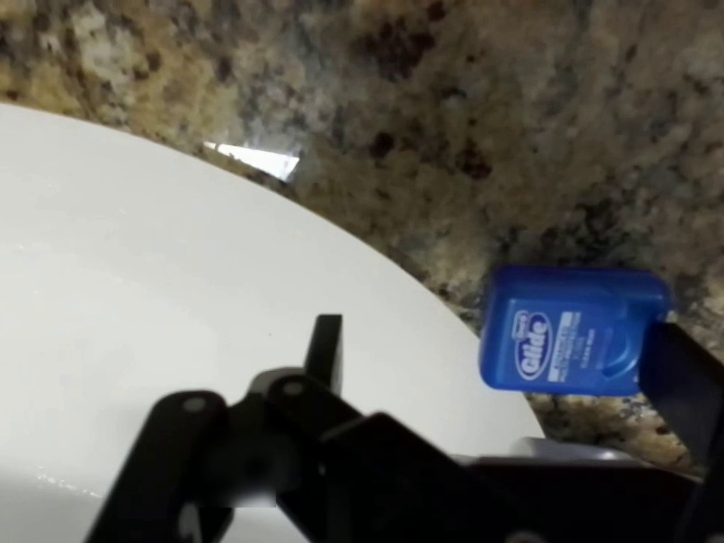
Prompt: I need to know if point (x=300, y=332) is closer than 100 mm to the camera. Reply YES or NO.
Response: NO

Prompt: I want to know how far point (x=201, y=376) is from the camera.
Response: approximately 209 mm

Prompt: From this vantage point, how far off is the sink at (x=139, y=263)?
Response: approximately 182 mm

Prompt: What is the depth value of point (x=608, y=139)?
Response: approximately 146 mm

Prompt: Answer this for the image: point (x=359, y=239) closer to the camera than point (x=664, y=41)? Reply YES or NO.
Response: NO

Prompt: Judge whether point (x=283, y=198) lies more than 70 mm away from the camera. Reply YES or NO.
Response: YES

